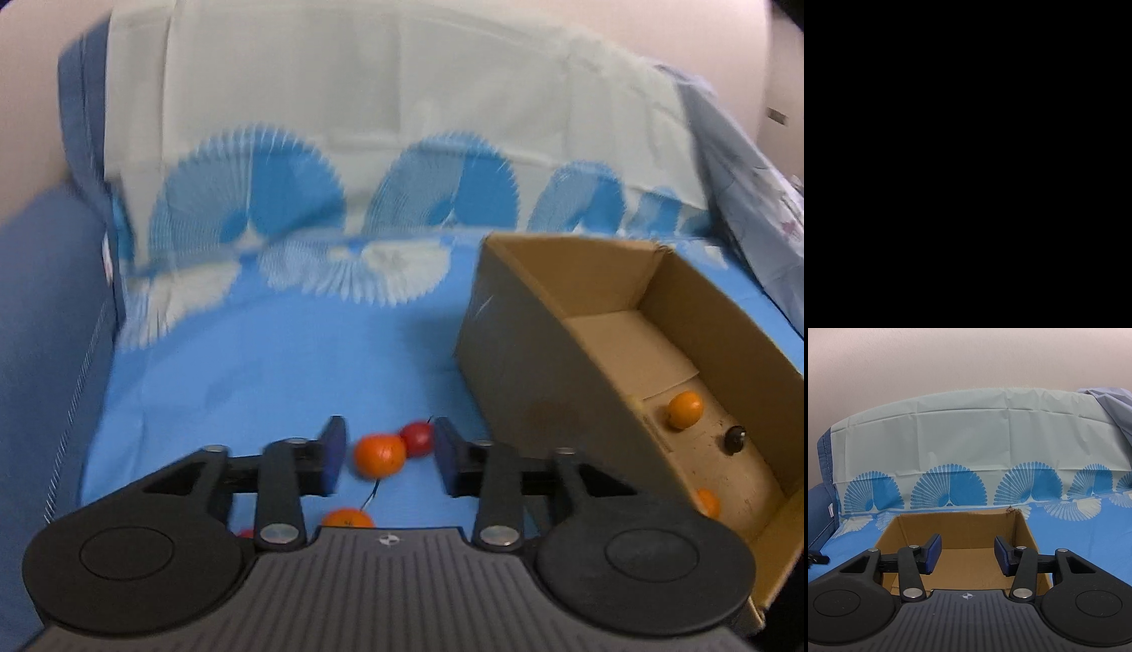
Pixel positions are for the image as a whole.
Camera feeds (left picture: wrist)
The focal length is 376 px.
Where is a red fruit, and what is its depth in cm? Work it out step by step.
Position in the image: (419, 439)
Endpoints: (412, 422), (426, 456)
Apparent span = √((426 - 412)² + (456 - 422)²) = 37 px
Physical span ≈ 2.9 cm
Distance from the camera = focal length · physical span / apparent span = 376 · 2.9 / 37 = 29.5 cm
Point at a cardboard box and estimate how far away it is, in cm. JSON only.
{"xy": [552, 320], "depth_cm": 22.5}
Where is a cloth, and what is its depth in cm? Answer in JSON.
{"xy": [277, 362], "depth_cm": 34.7}
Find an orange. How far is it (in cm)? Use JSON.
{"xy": [379, 454], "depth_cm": 25.7}
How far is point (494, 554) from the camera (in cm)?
5.5
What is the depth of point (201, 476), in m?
0.07
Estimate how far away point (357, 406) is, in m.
0.32
